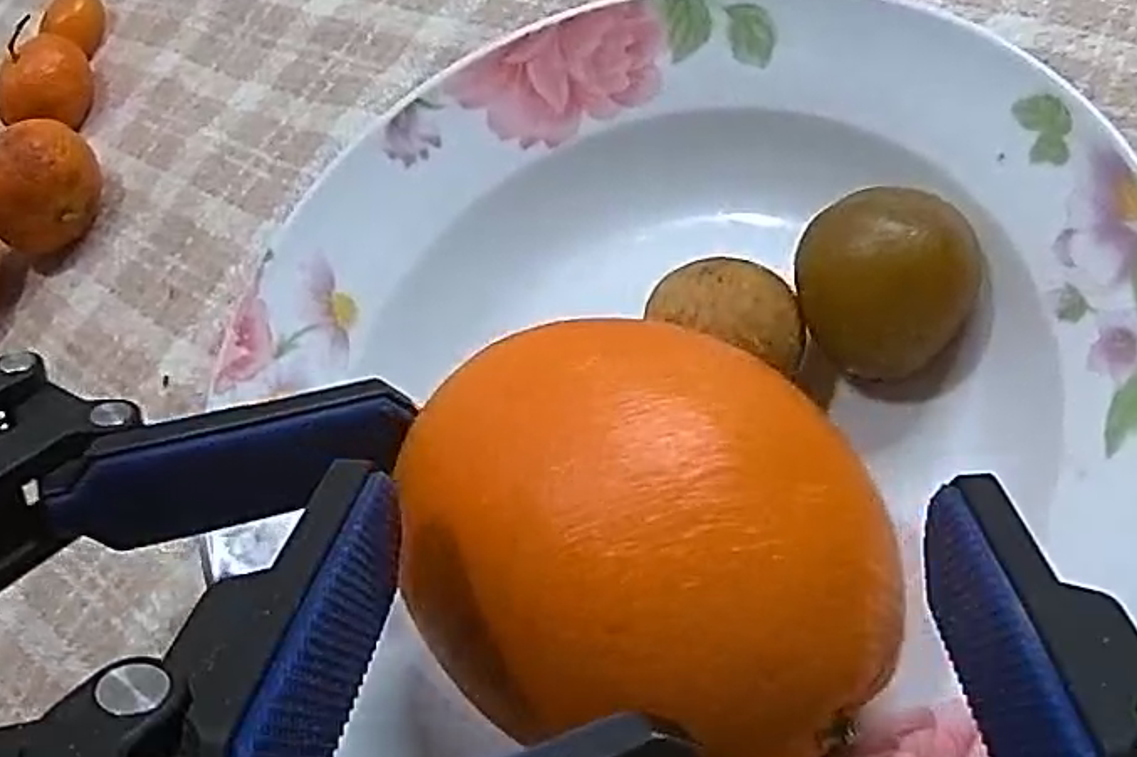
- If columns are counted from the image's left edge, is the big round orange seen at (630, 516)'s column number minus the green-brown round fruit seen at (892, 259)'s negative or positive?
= negative
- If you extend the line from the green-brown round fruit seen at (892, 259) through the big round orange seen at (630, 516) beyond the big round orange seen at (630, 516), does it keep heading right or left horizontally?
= left
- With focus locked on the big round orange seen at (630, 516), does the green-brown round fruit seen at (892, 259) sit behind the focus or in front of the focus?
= behind the focus
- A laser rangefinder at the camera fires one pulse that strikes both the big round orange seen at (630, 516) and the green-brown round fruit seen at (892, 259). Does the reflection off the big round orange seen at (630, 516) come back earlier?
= yes
